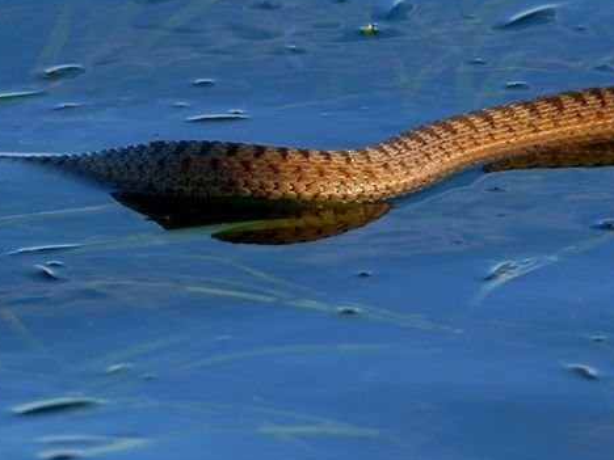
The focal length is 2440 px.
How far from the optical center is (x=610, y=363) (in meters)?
8.35

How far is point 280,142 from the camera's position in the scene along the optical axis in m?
10.6

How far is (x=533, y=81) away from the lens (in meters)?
11.2

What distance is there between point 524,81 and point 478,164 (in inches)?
37.2

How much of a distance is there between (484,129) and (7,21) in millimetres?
2575

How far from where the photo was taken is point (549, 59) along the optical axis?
11.4 metres

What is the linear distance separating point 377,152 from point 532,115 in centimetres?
82

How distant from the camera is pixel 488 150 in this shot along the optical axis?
34.1ft

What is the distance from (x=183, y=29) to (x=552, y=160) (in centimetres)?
212

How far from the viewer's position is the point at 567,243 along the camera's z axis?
9449 millimetres

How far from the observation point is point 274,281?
919cm

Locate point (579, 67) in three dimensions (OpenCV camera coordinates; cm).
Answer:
(125, -75, 1132)

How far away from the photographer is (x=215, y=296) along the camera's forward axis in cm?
900

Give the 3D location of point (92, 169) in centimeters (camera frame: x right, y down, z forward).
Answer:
(-89, -25, 1015)

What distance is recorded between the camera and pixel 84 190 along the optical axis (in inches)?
396

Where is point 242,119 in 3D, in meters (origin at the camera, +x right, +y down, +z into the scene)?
(-0.29, -0.49, 10.80)
